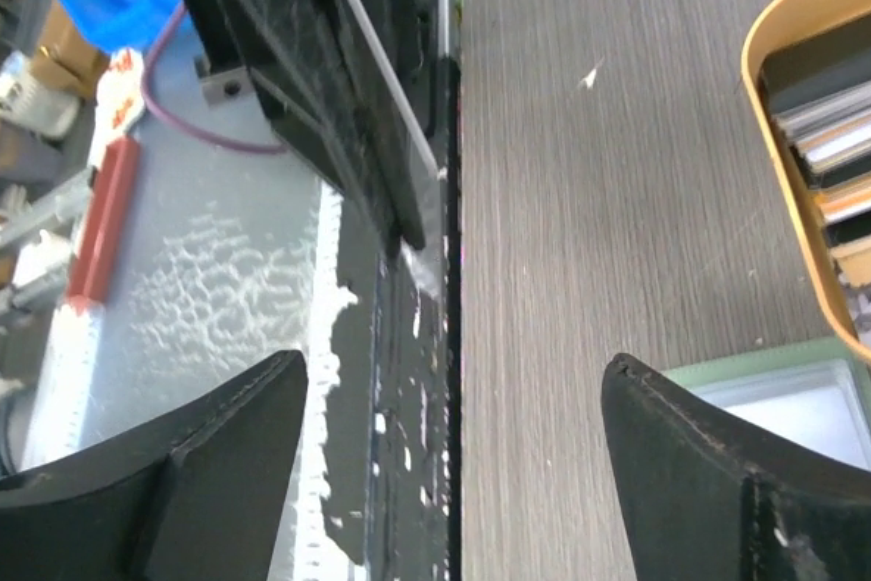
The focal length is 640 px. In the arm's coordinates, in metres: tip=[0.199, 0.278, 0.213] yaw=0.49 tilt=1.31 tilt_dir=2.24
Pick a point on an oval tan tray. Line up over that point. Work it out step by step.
Oval tan tray: at (787, 18)
Spot straight below the gripper: (683, 460)
Offset right in the image ≈ 0.087 m
Offset up in the image ≈ 0.194 m
Image right, in the arm's axes = (cos(yaw), sin(yaw)) = (cos(0.49), sin(0.49)) = (0.882, 0.471)
Image up, in the arm's axes = (-sin(yaw), cos(yaw)) = (-0.471, 0.882)
Move = offset right × image right + offset up × image up = 0.087 × (0.882, 0.471) + 0.194 × (-0.471, 0.882) = (-0.015, 0.212) m
Goal = tip + move = (0.199, 0.278) + (-0.015, 0.212) = (0.184, 0.490) m
Distance to move = √((-0.015)² + 0.212²) = 0.213 m
Lined up before the move (within 0.02 m)? 0.213 ≥ 0.02, so no
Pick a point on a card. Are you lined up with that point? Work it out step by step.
Card: at (399, 91)
Spot straight below the gripper: (683, 460)
Offset right in the image ≈ -0.012 m
Offset up in the image ≈ 0.079 m
Image right, in the arm's axes = (cos(yaw), sin(yaw)) = (cos(0.49), sin(0.49)) = (0.882, 0.471)
Image up, in the arm's axes = (-sin(yaw), cos(yaw)) = (-0.471, 0.882)
Move = offset right × image right + offset up × image up = -0.012 × (0.882, 0.471) + 0.079 × (-0.471, 0.882) = (-0.048, 0.064) m
Goal = tip + move = (0.199, 0.278) + (-0.048, 0.064) = (0.151, 0.342) m
Distance to move = √((-0.048)² + 0.064²) = 0.080 m
Lined up (within 0.02 m)? 0.080 ≥ 0.02, so no
